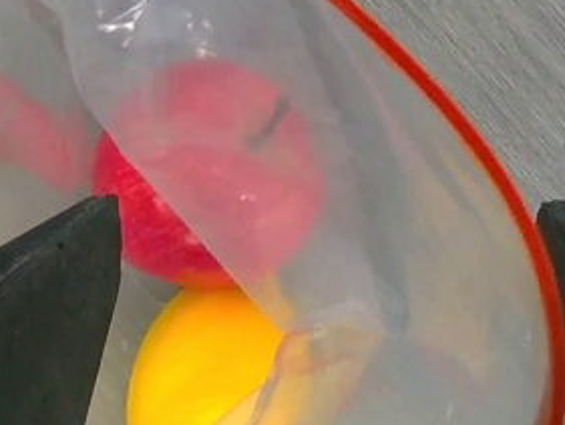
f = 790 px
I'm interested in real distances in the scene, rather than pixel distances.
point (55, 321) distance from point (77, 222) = 2 centimetres
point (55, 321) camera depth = 12 centimetres
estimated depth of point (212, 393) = 29 centimetres
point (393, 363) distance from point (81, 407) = 23 centimetres
